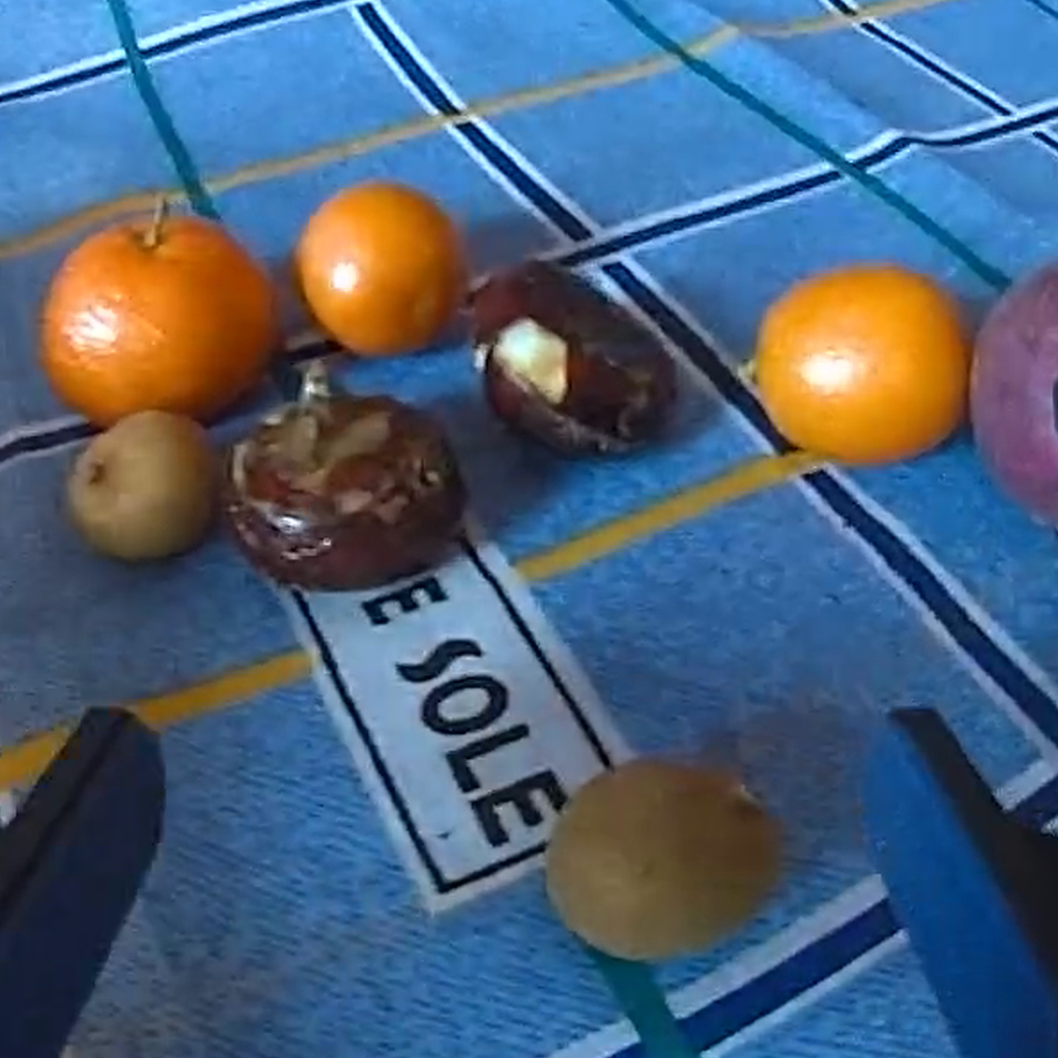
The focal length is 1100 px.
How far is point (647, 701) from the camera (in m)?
0.161
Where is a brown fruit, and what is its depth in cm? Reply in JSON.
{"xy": [662, 856], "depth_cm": 12.1}
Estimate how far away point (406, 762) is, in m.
0.154
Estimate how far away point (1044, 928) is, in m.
0.072
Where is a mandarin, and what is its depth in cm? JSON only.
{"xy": [156, 317], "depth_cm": 19.4}
